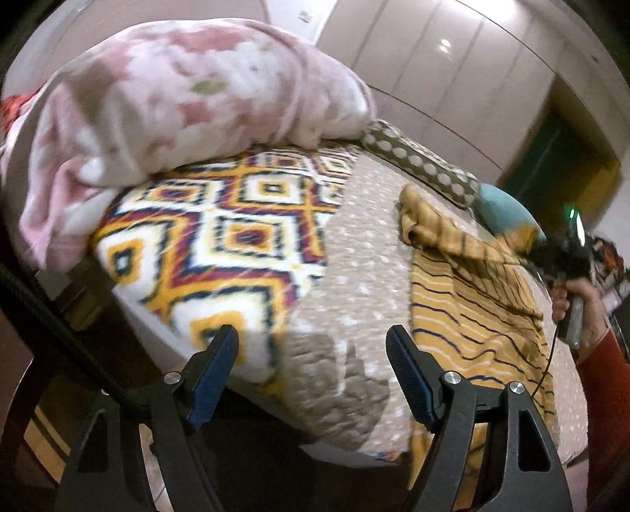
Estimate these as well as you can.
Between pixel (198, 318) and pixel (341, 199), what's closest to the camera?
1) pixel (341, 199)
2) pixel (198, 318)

2

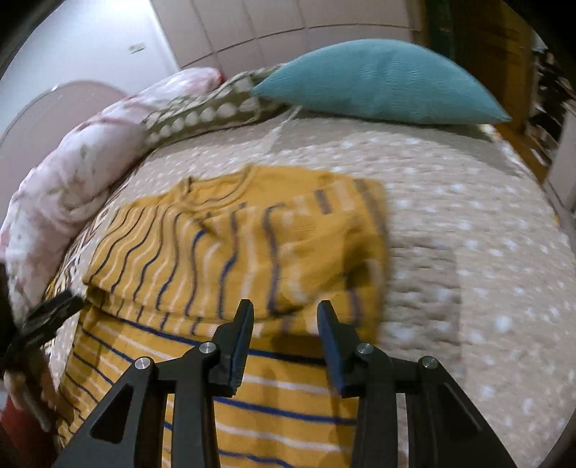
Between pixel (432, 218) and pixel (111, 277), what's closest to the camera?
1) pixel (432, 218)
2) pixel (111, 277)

1

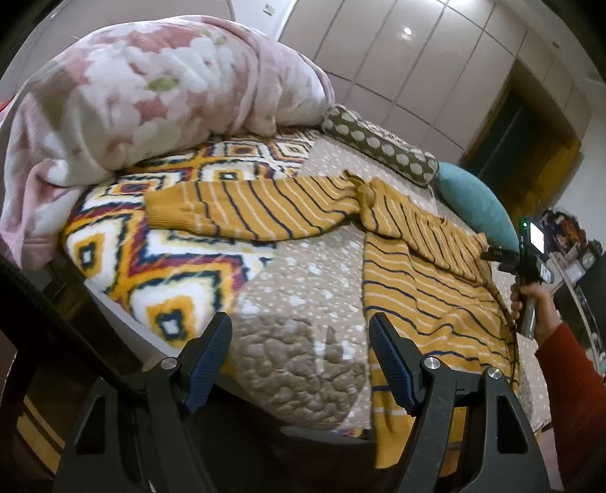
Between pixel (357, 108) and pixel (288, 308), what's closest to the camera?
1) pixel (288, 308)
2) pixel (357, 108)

1

